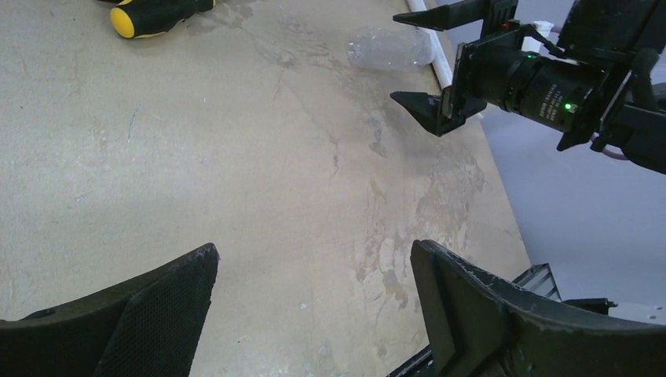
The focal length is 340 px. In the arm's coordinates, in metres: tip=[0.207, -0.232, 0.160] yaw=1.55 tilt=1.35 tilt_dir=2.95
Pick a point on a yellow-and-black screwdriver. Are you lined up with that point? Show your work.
Yellow-and-black screwdriver: at (144, 19)
Going straight down, the gripper lands at: (200, 289)
Gap right in the image ~ -0.090 m
Gap up in the image ~ 0.188 m
Image right, in the arm's axes = (cos(yaw), sin(yaw)) = (cos(1.55), sin(1.55)) = (0.021, 1.000)
Image up, in the arm's axes = (-sin(yaw), cos(yaw)) = (-1.000, 0.021)
Move = gap right * image right + gap up * image up = -0.090 * (0.021, 1.000) + 0.188 * (-1.000, 0.021) = (-0.190, -0.086) m
Goal = tip + move = (0.207, -0.232) + (-0.190, -0.086) = (0.017, -0.318) m
Distance to move = sqrt((-0.190)**2 + (-0.086)**2) = 0.209 m
Lined up (within 0.02 m)? 0.209 >= 0.02, so no
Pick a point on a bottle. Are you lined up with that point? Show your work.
Bottle: at (382, 49)
Going straight down, the gripper lands at: (200, 289)
Gap right in the image ~ 0.199 m
Gap up in the image ~ 0.375 m
Image right, in the arm's axes = (cos(yaw), sin(yaw)) = (cos(1.55), sin(1.55)) = (0.021, 1.000)
Image up, in the arm's axes = (-sin(yaw), cos(yaw)) = (-1.000, 0.021)
Move = gap right * image right + gap up * image up = 0.199 * (0.021, 1.000) + 0.375 * (-1.000, 0.021) = (-0.371, 0.207) m
Goal = tip + move = (0.207, -0.232) + (-0.371, 0.207) = (-0.164, -0.025) m
Distance to move = sqrt((-0.371)**2 + 0.207**2) = 0.425 m
Lined up (within 0.02 m)? 0.425 >= 0.02, so no
